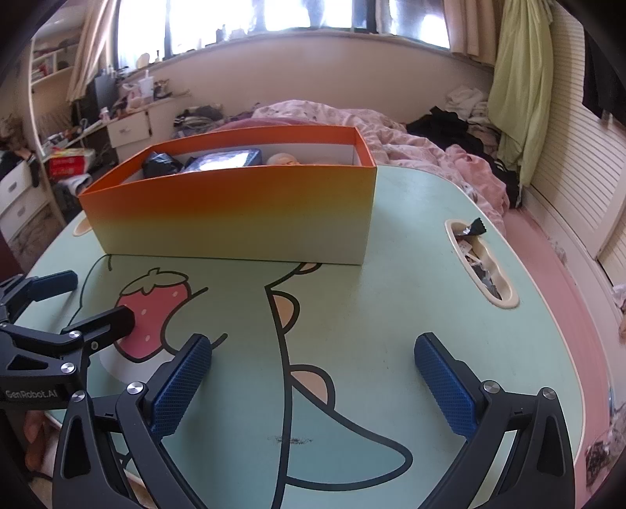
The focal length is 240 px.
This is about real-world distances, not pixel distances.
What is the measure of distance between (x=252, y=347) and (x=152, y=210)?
0.120 meters

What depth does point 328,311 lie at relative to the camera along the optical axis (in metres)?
0.133

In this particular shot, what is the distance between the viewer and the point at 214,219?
14.5 centimetres

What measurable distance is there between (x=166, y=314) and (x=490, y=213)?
53.4 cm

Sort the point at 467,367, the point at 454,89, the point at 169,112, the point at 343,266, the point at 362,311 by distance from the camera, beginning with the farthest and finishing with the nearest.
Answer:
1. the point at 169,112
2. the point at 454,89
3. the point at 343,266
4. the point at 362,311
5. the point at 467,367

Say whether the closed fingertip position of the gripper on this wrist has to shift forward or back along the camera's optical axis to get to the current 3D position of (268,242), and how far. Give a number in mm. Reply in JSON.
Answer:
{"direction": "forward", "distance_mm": 24}

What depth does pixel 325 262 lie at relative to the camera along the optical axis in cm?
16.1

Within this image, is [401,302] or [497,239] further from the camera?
[497,239]

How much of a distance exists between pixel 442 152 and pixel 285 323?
634 millimetres

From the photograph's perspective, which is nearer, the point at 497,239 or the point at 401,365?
the point at 401,365

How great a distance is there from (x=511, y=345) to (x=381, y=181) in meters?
0.217

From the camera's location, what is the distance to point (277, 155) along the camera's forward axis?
23.4 cm

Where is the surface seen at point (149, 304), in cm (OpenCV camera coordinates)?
(-10.8, 2.4, 13.4)

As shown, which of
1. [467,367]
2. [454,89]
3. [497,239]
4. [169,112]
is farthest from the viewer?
[169,112]

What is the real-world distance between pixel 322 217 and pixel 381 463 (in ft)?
0.436

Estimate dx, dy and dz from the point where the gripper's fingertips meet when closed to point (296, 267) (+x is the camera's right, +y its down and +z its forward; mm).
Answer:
(-11, -37, 30)

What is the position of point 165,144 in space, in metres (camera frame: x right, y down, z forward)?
(-0.178, -0.150, 0.227)

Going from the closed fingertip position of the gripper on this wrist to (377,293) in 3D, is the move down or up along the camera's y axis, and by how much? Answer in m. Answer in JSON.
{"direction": "up", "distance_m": 0.021}

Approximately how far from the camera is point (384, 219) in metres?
0.202

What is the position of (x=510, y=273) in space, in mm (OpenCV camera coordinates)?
(167, 6, 153)

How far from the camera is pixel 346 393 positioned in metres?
0.099

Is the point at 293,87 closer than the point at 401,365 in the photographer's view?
No

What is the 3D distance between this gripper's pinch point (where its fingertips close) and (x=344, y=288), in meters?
0.034

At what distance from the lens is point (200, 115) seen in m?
1.121

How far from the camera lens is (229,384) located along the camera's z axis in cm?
10.1

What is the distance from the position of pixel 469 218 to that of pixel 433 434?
0.704ft

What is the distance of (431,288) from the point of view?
14.5cm
